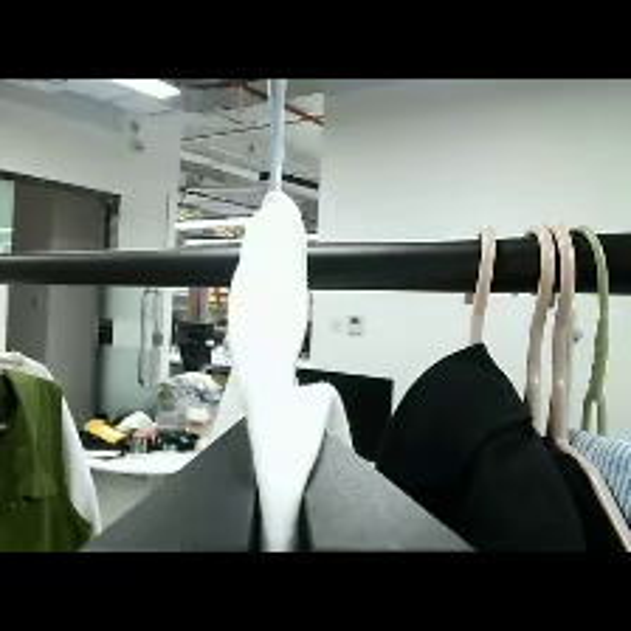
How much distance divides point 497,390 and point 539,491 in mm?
60

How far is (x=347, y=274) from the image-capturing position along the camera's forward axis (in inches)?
17.62

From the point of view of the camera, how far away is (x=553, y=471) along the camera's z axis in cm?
30.7

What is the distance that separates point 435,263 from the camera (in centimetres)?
41.7

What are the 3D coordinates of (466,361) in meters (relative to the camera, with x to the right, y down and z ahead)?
(0.106, 0.007, 0.357)

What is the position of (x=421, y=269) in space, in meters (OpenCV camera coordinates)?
(0.097, -0.053, 0.423)

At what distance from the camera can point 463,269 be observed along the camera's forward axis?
40.6cm

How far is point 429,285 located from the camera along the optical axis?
0.425m

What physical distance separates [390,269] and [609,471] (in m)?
0.191

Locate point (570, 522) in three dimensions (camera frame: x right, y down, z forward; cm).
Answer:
(13.4, 7.8, 29.3)

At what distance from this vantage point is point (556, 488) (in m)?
0.302

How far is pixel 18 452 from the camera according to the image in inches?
33.53

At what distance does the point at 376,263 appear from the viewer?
43.9 cm

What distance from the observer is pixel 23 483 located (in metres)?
0.853
